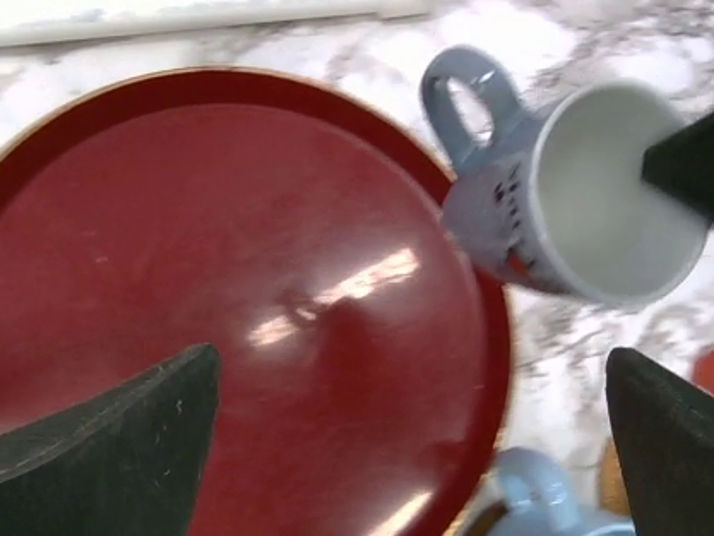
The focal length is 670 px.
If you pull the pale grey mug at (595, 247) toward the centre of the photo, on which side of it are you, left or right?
left
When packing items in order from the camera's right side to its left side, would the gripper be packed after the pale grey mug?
yes
